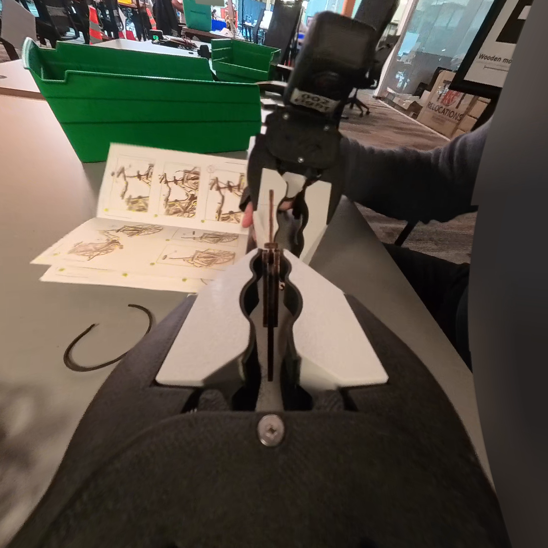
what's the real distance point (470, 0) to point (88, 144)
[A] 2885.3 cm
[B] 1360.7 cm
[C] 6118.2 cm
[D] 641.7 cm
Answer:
D
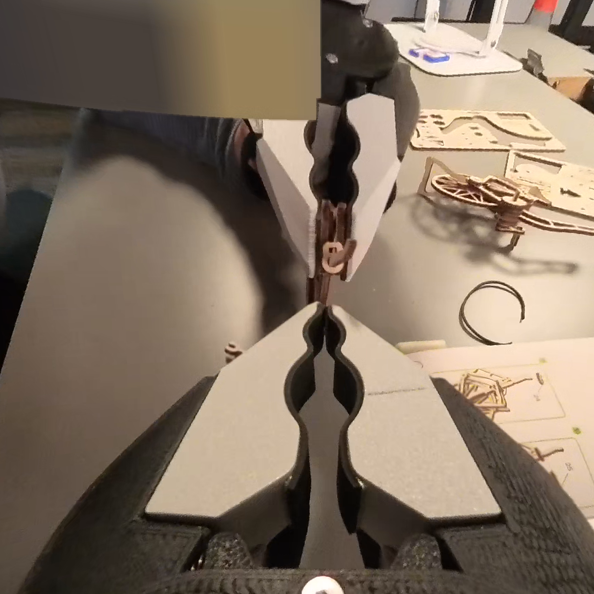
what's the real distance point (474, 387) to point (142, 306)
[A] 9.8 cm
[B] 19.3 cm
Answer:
B
